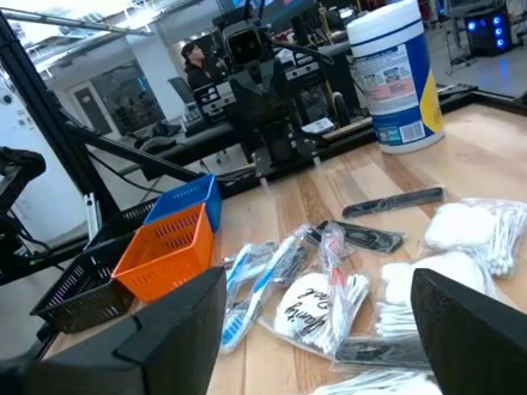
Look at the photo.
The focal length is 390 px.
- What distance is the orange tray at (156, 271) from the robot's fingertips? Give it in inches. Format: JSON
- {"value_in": 15.5}
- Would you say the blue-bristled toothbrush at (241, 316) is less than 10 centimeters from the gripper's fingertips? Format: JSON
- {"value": false}
